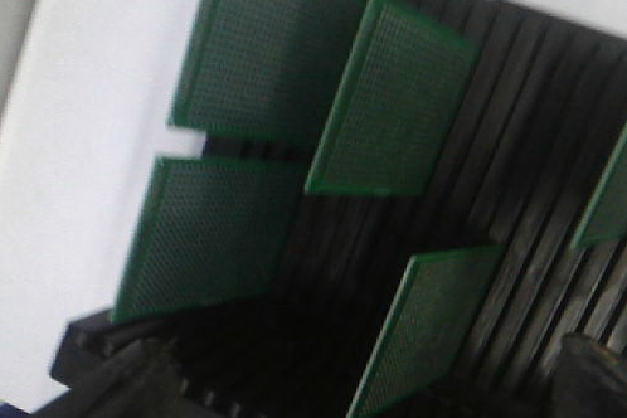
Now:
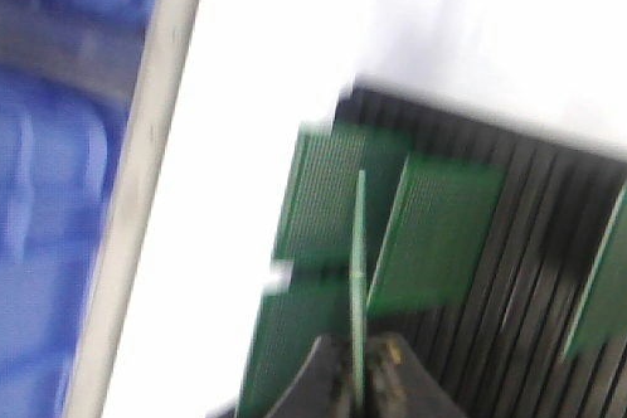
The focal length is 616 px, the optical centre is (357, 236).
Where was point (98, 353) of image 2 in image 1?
out of view
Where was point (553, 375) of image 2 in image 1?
[522, 294]
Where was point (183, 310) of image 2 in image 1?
[57, 206]
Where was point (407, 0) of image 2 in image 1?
out of view
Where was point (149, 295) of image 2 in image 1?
[11, 185]
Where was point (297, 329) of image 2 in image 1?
[209, 220]
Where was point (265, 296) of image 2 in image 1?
[164, 165]
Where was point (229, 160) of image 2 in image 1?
[124, 11]
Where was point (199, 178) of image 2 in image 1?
[82, 33]
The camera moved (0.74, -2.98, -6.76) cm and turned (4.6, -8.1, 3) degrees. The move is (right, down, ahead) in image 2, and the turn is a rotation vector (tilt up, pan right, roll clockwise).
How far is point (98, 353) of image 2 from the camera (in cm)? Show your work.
In image 1: out of view, so can't triangulate
Depth ≈ 39.2 cm
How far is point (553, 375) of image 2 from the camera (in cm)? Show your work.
In image 1: (522, 294)
Lens distortion: small
Corrected for the turn = (522, 294) rotated by (-4.6, 8.1, -3) degrees = (626, 337)
Shift in x = 626 - 553 = 73 px
Pixels from centre = 626 - 357 = 269 px
Depth = (focal length * move right - pixels from centre * move ahead) / shift = (616 * 0.74 - 269 * (-6.76)) / 73 = (455.84 - (-1818.44)) / 73 = 2274.28 / 73 = 31.2 cm
